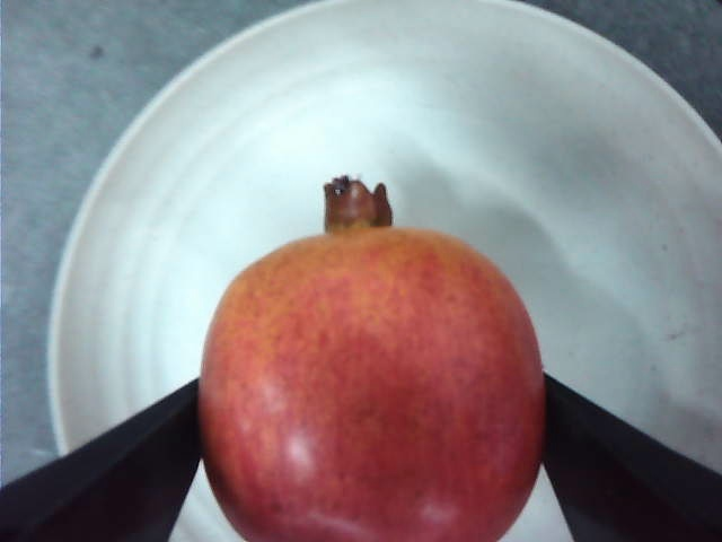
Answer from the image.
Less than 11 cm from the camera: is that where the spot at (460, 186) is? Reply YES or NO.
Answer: NO.
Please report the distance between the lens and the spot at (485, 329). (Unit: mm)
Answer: Around 92 mm.
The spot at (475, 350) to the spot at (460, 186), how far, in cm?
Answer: Around 8.2 cm.
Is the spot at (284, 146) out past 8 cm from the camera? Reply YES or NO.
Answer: YES.
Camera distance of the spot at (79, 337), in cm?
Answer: Around 16.3 cm.
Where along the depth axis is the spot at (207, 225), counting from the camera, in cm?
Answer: Around 16.9 cm.
